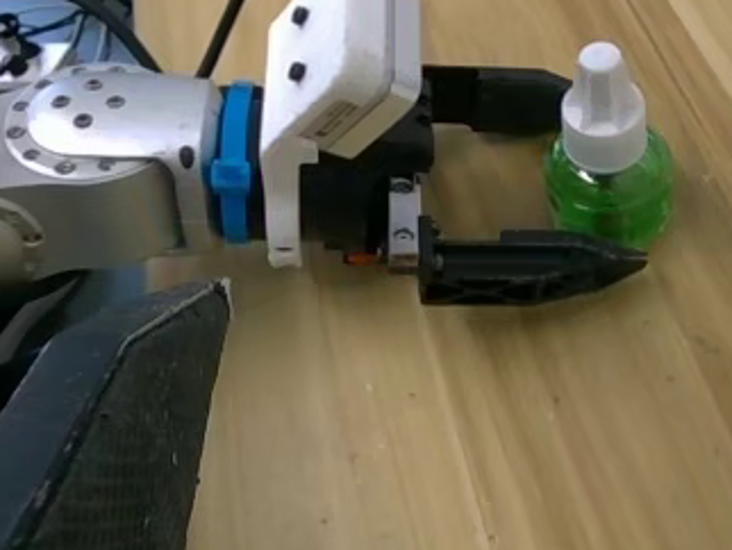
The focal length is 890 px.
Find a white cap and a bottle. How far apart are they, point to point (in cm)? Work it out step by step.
White cap: at (603, 110), depth ≈ 27.6 cm
Bottle: at (608, 164), depth ≈ 28.8 cm
Gap across the image ≈ 1.7 cm
Depth gap = 28.8 − 27.6 = 1.2 cm
Total distance = √(gap across the image² + depth gap²) = √(1.7² + 1.2²) = 2.1 cm
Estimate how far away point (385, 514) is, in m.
0.275
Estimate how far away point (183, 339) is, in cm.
8.8
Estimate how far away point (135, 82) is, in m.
0.286
